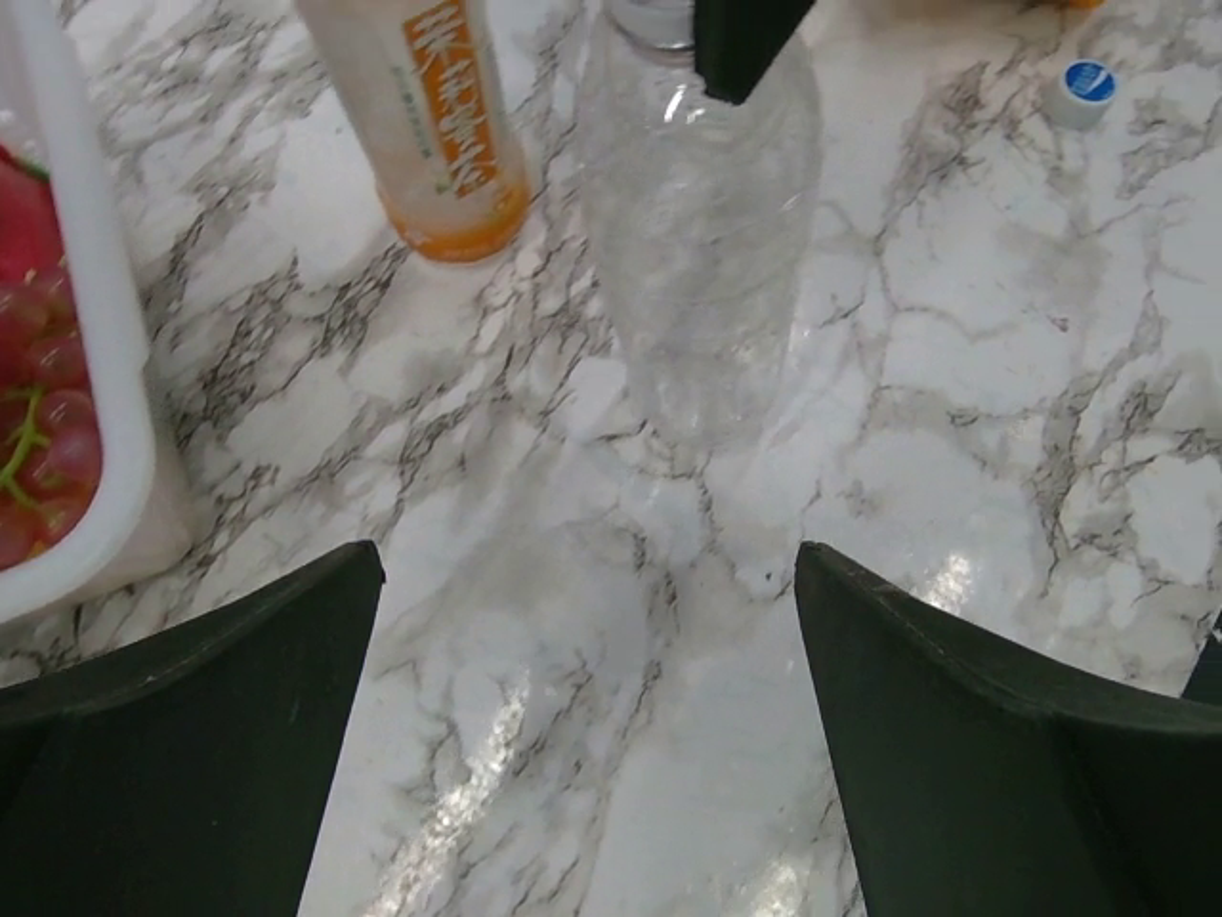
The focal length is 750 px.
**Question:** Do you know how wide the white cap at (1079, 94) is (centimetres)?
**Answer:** About 2.9 centimetres.

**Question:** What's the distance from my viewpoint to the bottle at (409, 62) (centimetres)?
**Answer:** About 23.5 centimetres.

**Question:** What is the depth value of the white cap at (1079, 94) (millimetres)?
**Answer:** About 360 millimetres.

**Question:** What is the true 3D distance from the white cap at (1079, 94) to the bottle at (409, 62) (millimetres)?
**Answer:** About 322 millimetres.

